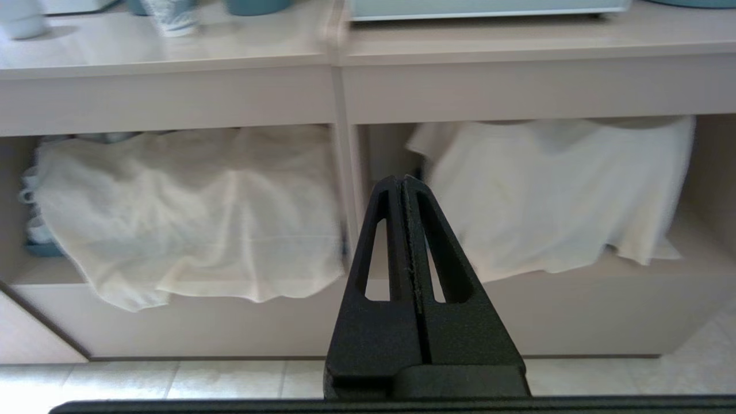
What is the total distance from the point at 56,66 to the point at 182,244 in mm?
440

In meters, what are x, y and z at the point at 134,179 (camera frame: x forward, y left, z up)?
(0.804, 0.506, 0.059)

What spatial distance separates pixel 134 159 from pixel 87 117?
29.0 centimetres

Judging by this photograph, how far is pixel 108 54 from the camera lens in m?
0.53

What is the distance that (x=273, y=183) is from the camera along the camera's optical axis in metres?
0.78

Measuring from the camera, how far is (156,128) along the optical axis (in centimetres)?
57.2

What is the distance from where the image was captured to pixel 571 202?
0.75 meters

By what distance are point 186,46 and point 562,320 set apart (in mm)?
976

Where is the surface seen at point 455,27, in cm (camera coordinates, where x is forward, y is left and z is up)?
(53.5, -12.2, 25.5)

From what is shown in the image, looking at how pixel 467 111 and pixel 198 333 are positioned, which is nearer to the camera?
pixel 467 111

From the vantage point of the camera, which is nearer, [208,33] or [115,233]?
[208,33]

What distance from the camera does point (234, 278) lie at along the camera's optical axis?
0.83m

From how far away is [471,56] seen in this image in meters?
0.48

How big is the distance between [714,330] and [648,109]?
98.4 cm

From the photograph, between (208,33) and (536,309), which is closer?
(208,33)

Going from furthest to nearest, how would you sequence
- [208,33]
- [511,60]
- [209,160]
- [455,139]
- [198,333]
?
[198,333]
[209,160]
[455,139]
[208,33]
[511,60]

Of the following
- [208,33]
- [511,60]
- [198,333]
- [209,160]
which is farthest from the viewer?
[198,333]

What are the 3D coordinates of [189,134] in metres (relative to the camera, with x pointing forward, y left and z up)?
(0.869, 0.419, 0.167)

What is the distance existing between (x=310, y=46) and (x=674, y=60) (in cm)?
47.2

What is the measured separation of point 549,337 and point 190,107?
984mm

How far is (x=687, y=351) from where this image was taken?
1.07 m

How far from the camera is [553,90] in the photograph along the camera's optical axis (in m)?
0.51

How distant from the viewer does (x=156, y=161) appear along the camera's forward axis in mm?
807
